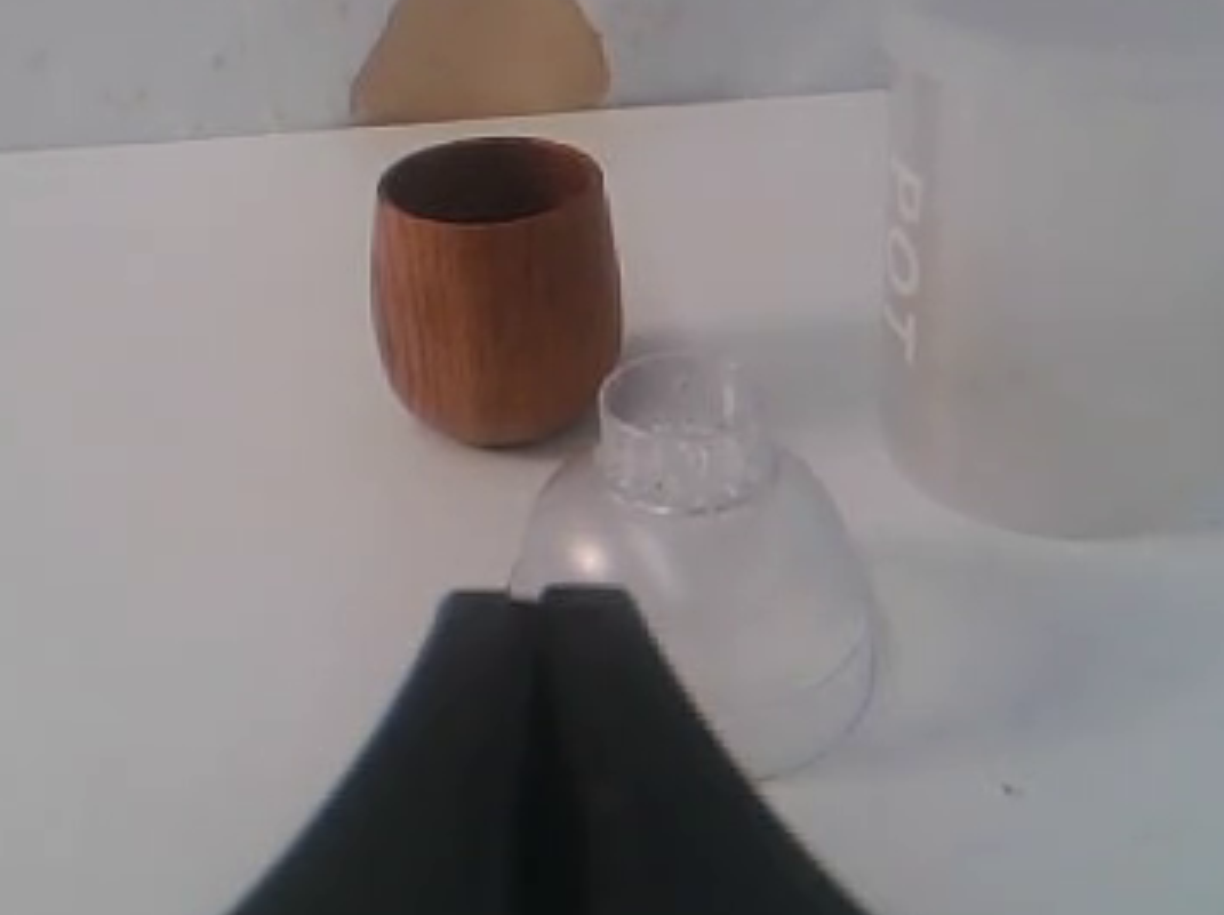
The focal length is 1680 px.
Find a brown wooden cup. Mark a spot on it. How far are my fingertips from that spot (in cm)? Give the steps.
Where the fingertips would meet: at (529, 683), depth ≈ 12.0 cm
Brown wooden cup: at (498, 323), depth ≈ 47.7 cm
Ahead = object depth - fingertip depth = 47.7 - 12.0 = 35.7 cm
Right of the fingertips ≈ -0.4 cm
Down from the fingertips ≈ -0.6 cm
Straight-line distance = √(ahead² + right² + down²) = √(35.7² + (-0.4)² + (-0.6)²) = 35.7 cm
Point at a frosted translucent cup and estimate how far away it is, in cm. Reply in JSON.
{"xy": [1085, 77], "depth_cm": 39.4}
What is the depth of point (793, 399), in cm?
52.7
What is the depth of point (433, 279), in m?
0.472
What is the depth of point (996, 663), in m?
0.410
